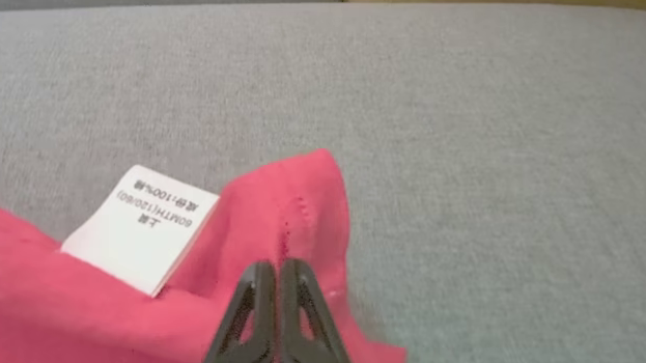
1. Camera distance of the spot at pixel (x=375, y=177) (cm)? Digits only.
25.1
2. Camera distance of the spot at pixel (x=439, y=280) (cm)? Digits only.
22.0
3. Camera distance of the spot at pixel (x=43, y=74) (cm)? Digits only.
27.0
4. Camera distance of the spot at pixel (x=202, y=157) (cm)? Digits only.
24.3
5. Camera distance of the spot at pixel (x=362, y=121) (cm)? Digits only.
27.4
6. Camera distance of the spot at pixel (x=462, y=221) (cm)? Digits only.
24.1
